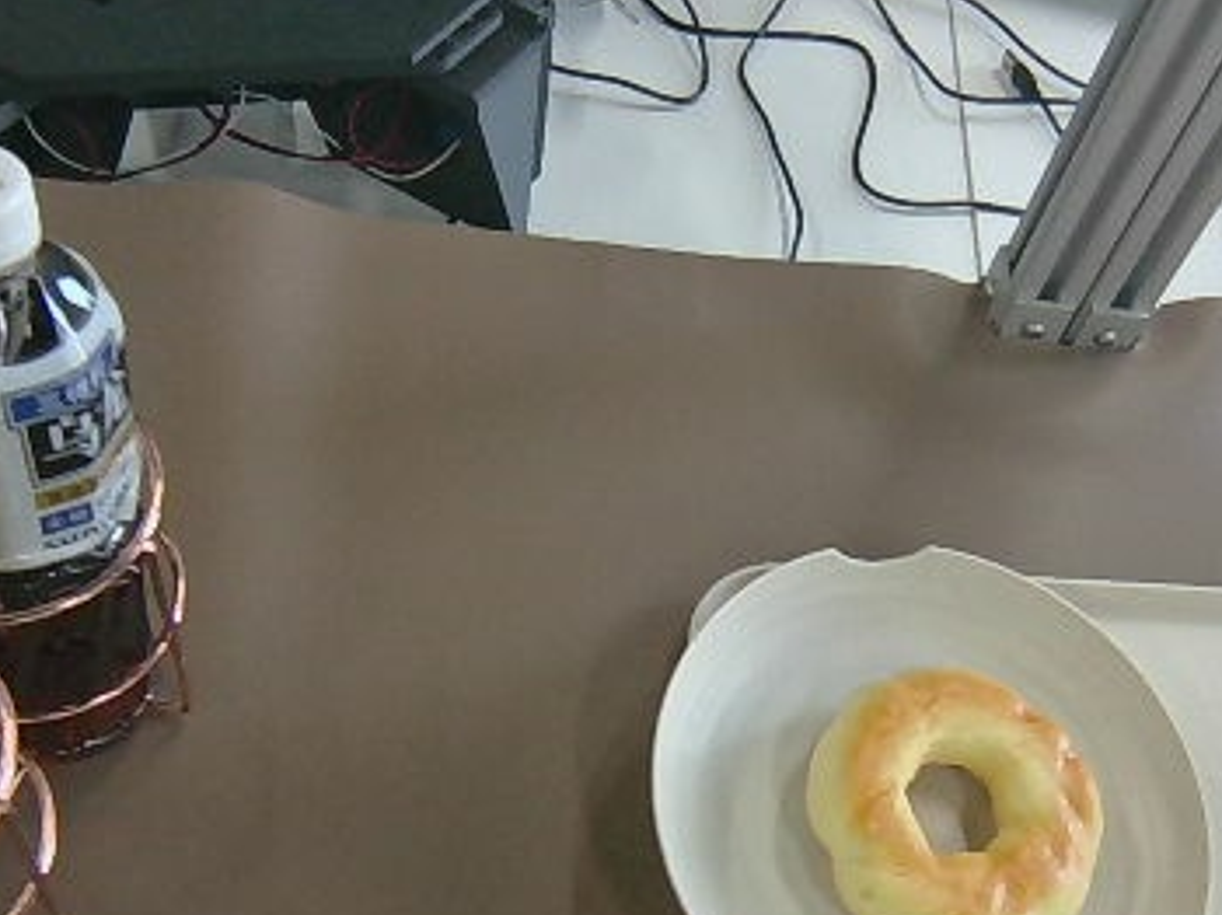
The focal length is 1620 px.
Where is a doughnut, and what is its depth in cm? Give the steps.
Position in the image: (965, 909)
Opposite edges: (818, 742), (1086, 884)
Apparent span = √((1086 - 818)² + (884 - 742)²) = 303 px
True span ≈ 10.2 cm
Depth = focal length × true span / apparent span = 1620 × 10.2 / 303 = 54.5 cm
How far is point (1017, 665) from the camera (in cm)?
60.2
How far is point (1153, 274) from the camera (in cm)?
66.3
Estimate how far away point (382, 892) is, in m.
0.53
